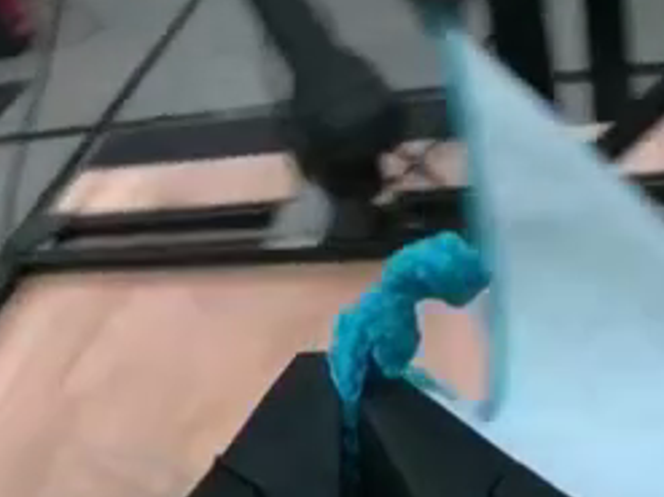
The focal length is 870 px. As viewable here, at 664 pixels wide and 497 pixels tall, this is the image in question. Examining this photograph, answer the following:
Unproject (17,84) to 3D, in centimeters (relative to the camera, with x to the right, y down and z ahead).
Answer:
(-132.3, -68.8, 355.0)

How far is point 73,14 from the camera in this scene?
158.64 inches

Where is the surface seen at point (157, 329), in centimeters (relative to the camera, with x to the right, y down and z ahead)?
(-15.6, 7.1, 76.2)

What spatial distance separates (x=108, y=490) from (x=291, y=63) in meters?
0.349

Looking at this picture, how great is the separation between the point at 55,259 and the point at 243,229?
202 millimetres

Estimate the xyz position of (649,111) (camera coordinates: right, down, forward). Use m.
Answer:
(0.217, -0.095, 0.619)

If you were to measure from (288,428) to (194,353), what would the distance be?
65.6cm

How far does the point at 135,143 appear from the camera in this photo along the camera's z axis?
113.74 inches

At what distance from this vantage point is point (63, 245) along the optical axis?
0.875 metres

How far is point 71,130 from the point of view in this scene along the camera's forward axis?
10.113 feet

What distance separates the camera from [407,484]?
73mm

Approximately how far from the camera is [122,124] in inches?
119.63

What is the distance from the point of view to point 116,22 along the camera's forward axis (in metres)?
3.819

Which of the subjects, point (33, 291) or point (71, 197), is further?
point (71, 197)

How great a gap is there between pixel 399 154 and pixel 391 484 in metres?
0.725

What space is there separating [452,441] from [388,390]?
0.049 feet

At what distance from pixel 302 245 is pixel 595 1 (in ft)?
1.730

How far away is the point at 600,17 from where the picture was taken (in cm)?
106.7

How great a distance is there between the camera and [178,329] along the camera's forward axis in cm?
75.5
